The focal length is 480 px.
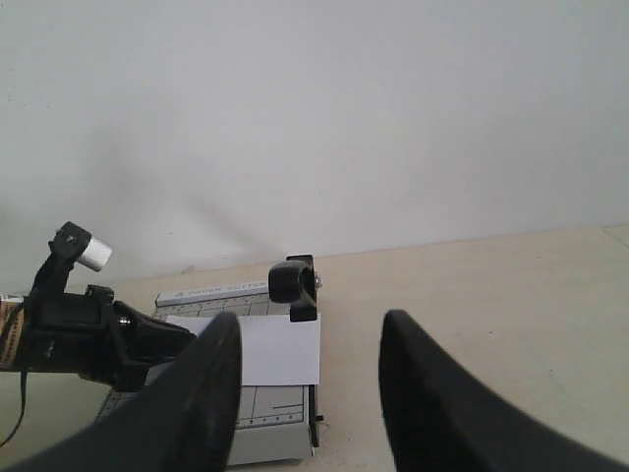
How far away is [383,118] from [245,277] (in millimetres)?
292

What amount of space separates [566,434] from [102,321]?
35.9cm

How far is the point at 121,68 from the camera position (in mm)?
602

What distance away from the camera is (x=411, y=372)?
91mm

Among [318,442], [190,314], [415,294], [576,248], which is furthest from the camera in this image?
[576,248]

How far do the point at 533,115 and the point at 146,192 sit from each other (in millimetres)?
522

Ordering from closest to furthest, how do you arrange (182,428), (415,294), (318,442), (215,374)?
(182,428), (215,374), (318,442), (415,294)

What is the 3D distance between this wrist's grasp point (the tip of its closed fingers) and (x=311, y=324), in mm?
378

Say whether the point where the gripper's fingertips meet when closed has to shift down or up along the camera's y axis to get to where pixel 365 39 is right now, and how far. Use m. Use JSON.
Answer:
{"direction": "up", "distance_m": 0.243}

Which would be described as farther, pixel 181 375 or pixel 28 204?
pixel 28 204

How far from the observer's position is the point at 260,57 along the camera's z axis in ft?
1.956

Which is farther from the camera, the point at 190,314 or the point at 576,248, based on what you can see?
the point at 576,248

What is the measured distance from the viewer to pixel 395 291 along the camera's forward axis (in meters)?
0.604

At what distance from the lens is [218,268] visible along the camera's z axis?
0.725 metres

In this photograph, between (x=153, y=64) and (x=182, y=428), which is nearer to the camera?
(x=182, y=428)

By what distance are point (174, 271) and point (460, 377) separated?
682 mm

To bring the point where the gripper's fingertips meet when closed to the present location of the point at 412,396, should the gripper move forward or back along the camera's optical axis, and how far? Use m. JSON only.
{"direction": "back", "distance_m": 0.028}

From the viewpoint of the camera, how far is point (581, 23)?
1.902 feet

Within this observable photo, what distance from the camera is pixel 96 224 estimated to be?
69.2 centimetres

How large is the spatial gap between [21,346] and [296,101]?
41.2 cm

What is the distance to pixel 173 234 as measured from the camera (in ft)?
2.292

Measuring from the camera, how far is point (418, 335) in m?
0.102

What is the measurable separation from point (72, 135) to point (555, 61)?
2.029 feet

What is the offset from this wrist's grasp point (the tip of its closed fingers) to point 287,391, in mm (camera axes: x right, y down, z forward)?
(-20, 115, 282)

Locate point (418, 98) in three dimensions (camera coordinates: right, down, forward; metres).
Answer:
(0.134, -0.147, 0.617)

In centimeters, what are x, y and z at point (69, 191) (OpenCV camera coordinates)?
(-33.4, -3.2, 67.1)

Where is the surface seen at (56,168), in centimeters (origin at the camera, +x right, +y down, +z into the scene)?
(-34.5, -6.2, 65.8)
